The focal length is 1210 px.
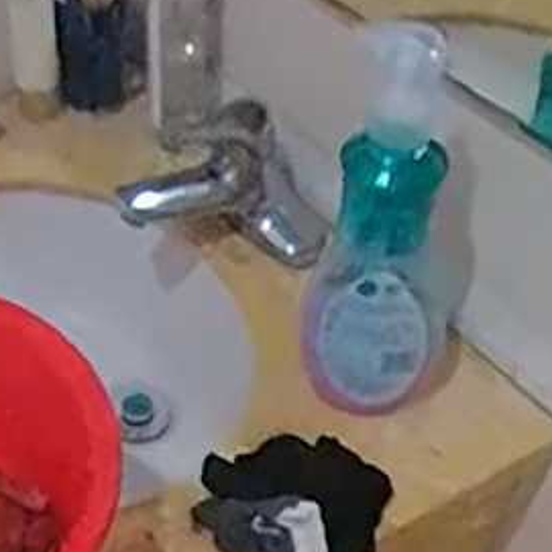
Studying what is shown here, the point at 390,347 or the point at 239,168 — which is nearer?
the point at 390,347

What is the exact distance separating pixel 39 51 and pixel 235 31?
18.8 centimetres

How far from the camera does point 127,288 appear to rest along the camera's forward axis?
1.12m

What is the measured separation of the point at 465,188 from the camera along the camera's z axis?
2.997 ft

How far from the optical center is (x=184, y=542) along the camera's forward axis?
0.80 metres

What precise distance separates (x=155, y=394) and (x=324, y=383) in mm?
287

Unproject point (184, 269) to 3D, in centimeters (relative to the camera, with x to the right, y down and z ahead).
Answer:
(-8.5, -0.5, 112.0)

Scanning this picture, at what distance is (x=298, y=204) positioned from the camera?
101.2cm

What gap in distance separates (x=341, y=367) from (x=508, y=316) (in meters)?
0.15

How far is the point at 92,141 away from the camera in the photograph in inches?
46.51

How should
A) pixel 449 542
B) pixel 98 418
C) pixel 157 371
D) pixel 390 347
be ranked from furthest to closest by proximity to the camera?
pixel 157 371
pixel 449 542
pixel 390 347
pixel 98 418

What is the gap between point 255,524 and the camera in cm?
77.5

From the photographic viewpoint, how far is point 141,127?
1184 mm

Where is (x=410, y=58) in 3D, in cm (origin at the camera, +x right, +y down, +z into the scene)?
(7.9, -12.9, 75.5)

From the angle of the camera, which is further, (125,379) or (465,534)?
(125,379)

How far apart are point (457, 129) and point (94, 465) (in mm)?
372

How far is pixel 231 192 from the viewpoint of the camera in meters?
1.02

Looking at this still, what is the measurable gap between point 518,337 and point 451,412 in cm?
7.9

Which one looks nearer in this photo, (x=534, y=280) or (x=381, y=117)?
(x=381, y=117)

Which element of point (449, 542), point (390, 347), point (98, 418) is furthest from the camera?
point (449, 542)

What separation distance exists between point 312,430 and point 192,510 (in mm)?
119

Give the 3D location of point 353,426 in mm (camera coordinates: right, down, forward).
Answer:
(57, 111, 892)

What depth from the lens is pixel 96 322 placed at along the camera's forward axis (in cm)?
112.0
